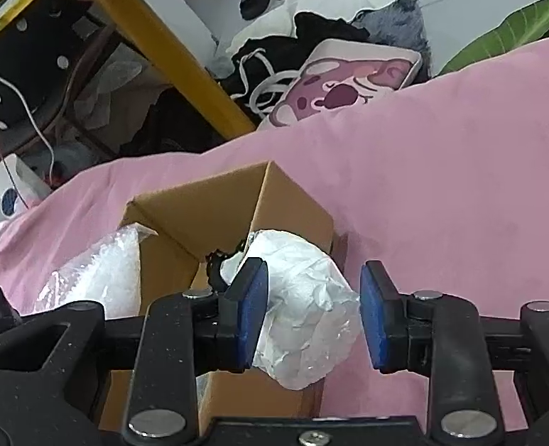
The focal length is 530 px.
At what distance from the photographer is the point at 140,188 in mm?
608

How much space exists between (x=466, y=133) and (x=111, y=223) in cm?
41.7

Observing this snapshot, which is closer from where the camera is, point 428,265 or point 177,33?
point 428,265

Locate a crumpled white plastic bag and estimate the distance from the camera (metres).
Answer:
(306, 306), 0.140 metres

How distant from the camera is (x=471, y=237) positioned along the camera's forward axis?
32.3 cm

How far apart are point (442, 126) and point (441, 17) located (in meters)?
0.96

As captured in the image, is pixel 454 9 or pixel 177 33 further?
pixel 177 33

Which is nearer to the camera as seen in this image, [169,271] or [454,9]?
[169,271]

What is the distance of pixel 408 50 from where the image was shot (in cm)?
109.6

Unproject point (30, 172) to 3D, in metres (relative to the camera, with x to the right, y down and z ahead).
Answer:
(-0.656, -0.117, 1.310)

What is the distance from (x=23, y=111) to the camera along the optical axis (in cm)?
127.3

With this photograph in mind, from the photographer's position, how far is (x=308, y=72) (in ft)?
3.88

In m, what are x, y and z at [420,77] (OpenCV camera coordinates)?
(0.319, -0.317, 1.100)

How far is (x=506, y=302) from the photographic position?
0.28m

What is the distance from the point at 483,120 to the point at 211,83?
0.83 meters

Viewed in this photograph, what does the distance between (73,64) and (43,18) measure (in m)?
0.17

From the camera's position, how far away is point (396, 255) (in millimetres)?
353

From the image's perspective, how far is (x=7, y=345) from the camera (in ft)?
0.27
